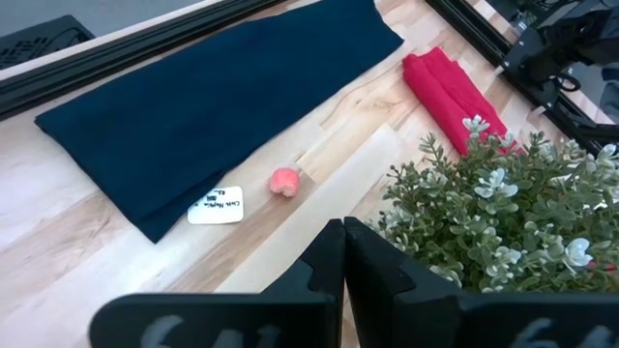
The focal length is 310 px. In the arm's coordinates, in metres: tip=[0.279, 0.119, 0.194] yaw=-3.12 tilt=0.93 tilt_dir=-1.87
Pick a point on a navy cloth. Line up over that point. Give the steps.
Navy cloth: at (223, 92)
Where the gripper would land: (236, 303)
Gap right in the image ≈ -0.041 m
Gap up in the image ≈ 0.213 m
Image right, in the arm's axes = (cos(yaw), sin(yaw)) = (cos(-3.12), sin(-3.12)) = (-1.000, -0.022)
Image up, in the arm's axes = (-sin(yaw), cos(yaw)) = (0.022, -1.000)
Move = gap right · image right + gap up · image up = -0.041 · (-1.000, -0.022) + 0.213 · (0.022, -1.000) = (0.046, -0.212) m
Goal = tip + move = (0.279, 0.119) + (0.046, -0.212) = (0.325, -0.093) m
Distance to move = √(0.046² + (-0.212)²) = 0.217 m
Lined up to begin with (within 0.02 m)? 0.217 ≥ 0.02, so no
